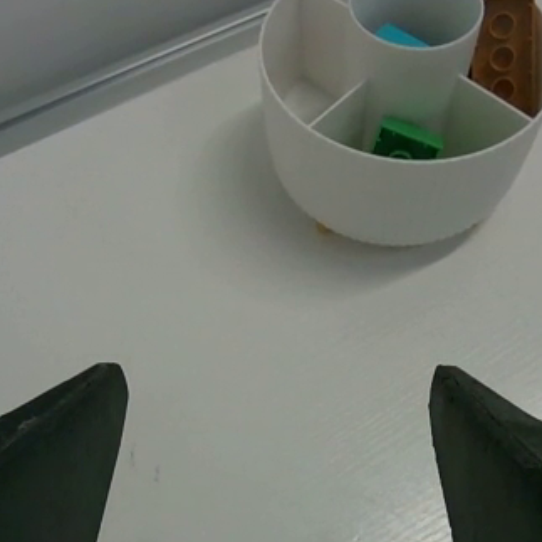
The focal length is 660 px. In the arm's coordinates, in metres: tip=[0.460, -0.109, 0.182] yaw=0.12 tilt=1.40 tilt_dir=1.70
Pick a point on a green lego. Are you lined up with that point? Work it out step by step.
Green lego: at (401, 140)
Spot straight below the gripper: (299, 532)
Error right in the picture ≈ 0.051 m
Error up in the picture ≈ 0.161 m
Picture right, in the arm's axes = (cos(yaw), sin(yaw)) = (cos(0.12), sin(0.12)) = (0.993, 0.120)
Picture up, in the arm's axes = (-sin(yaw), cos(yaw)) = (-0.120, 0.993)
Move = error right · picture right + error up · picture up = 0.051 · (0.993, 0.120) + 0.161 · (-0.120, 0.993) = (0.031, 0.166) m
New position = tip + move = (0.460, -0.109) + (0.031, 0.166) = (0.491, 0.057) m
Distance to move = √(0.031² + 0.166²) = 0.169 m
Lined up (within 0.02 m)? 0.169 ≥ 0.02, so no
